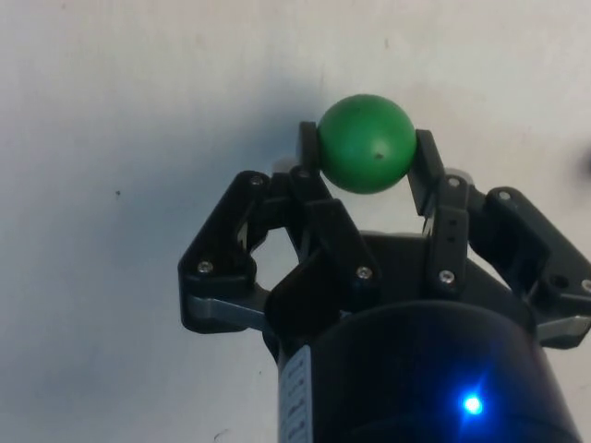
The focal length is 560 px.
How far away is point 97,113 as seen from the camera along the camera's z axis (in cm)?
29.0

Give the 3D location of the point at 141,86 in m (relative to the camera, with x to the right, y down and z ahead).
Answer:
(-0.079, -0.073, 0.285)

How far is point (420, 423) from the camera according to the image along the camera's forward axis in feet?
0.326

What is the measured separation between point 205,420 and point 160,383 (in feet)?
0.174

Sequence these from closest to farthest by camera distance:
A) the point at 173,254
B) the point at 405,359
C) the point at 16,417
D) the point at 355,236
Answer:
the point at 405,359 < the point at 355,236 < the point at 173,254 < the point at 16,417

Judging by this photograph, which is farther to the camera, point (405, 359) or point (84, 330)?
point (84, 330)

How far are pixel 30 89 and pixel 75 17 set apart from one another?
0.142ft

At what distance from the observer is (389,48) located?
0.289m

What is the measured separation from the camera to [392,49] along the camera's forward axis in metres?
0.290

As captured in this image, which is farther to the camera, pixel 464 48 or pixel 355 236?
pixel 464 48

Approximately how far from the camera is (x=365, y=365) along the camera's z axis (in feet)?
0.365

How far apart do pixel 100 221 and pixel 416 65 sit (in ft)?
0.641

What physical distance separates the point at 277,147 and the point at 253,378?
0.186 metres

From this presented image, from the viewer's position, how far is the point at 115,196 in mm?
317

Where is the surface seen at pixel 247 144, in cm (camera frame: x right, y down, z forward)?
(-2.7, -4.8, 30.9)

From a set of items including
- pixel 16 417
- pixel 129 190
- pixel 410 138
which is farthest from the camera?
pixel 16 417

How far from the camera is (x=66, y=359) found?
37.9 cm

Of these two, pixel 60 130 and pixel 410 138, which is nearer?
pixel 410 138

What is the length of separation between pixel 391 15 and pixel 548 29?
0.085 metres

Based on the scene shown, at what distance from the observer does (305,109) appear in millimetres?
301

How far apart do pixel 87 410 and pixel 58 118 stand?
22.3 cm

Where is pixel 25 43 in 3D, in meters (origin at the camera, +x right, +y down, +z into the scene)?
(-0.129, -0.089, 0.268)

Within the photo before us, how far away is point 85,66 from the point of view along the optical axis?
27.7 cm
